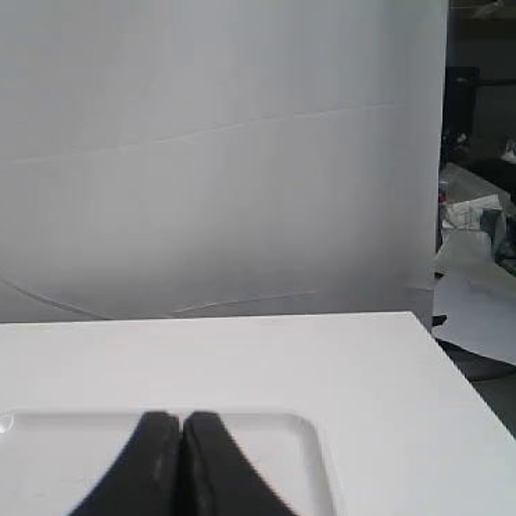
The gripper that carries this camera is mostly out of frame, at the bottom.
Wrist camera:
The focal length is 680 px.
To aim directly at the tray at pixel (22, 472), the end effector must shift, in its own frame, down.
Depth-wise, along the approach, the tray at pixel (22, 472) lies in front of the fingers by 32 centimetres.
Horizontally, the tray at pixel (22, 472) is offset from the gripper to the left.
